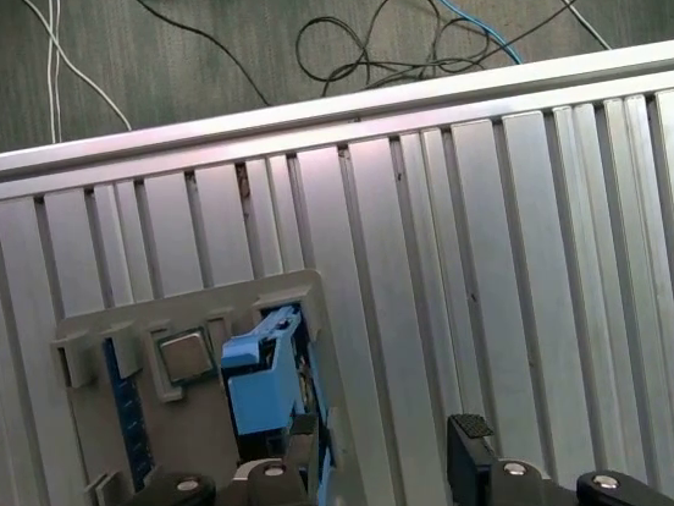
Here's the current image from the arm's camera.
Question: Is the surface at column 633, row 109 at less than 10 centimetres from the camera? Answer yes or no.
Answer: no

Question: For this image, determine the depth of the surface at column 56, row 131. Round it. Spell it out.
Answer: one hundred twenty-four centimetres

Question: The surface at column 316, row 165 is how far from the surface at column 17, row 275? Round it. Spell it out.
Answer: twenty-five centimetres

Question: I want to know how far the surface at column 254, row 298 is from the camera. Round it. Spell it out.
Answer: thirty-seven centimetres

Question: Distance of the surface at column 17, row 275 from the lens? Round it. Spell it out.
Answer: thirty-eight centimetres

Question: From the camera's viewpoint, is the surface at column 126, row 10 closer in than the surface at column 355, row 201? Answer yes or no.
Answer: no

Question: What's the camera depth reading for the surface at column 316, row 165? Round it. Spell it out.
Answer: thirty-seven centimetres

